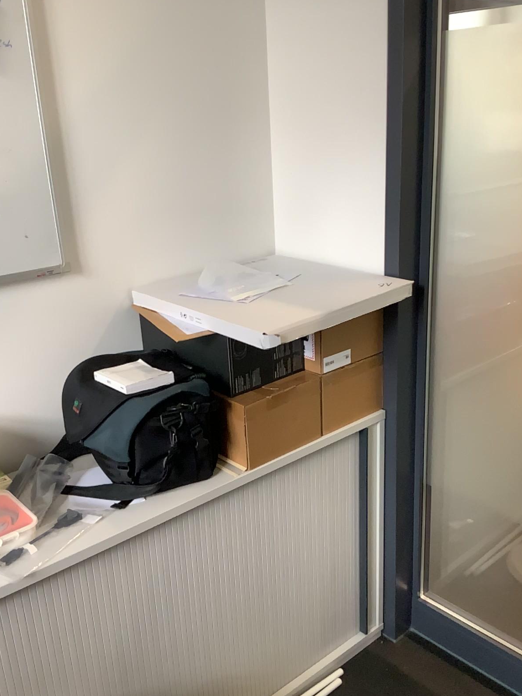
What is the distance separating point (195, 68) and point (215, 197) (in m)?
0.34

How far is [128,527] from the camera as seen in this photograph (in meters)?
1.50

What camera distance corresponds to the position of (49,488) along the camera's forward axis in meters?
1.59

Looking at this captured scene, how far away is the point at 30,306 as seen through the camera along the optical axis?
169 cm

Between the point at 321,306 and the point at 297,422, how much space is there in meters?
0.32

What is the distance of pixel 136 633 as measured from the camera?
1588mm

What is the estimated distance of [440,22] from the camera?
1665 mm

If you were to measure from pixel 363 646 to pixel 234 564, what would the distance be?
67 centimetres

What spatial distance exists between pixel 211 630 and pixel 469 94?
1497 mm

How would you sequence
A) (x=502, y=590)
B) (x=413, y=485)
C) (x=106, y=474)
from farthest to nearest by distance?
(x=502, y=590) → (x=413, y=485) → (x=106, y=474)

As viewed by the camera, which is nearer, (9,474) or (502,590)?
(9,474)

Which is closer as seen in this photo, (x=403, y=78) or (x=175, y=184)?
(x=403, y=78)

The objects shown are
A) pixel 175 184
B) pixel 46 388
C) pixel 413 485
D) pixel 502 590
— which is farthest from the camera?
pixel 502 590

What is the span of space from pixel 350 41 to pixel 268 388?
35.0 inches

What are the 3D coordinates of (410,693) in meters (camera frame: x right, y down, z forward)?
(0.42, 0.98, 1.98)

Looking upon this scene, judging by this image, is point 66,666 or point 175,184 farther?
point 175,184

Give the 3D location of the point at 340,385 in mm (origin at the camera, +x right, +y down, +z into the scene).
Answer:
(209, 99, 1833)

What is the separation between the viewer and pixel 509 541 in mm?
2600

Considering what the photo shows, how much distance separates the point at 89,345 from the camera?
183cm

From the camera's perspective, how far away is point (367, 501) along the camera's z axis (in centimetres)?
202

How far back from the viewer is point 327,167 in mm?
1926

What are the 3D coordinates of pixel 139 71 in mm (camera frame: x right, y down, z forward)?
(-301, -683, 1750)

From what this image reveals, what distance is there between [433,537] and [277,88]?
1.69 metres
